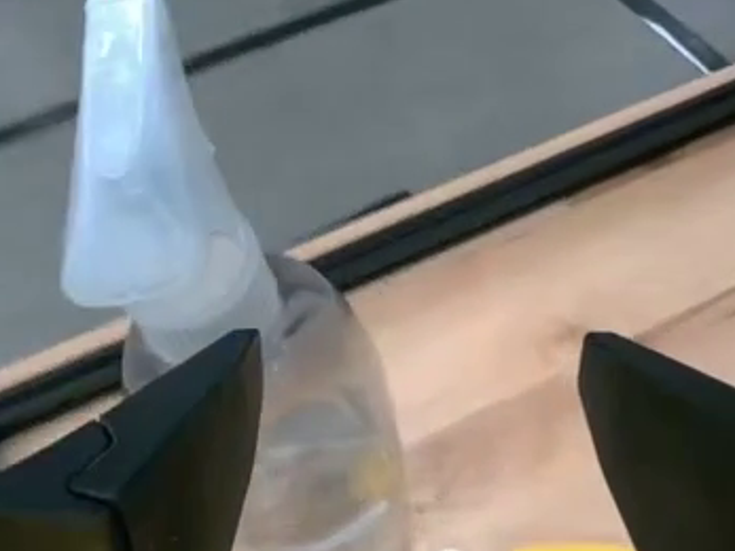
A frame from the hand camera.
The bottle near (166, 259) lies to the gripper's left.
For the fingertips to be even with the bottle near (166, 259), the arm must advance 1.8 cm.
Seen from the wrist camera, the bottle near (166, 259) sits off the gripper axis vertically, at 1.0 cm up.
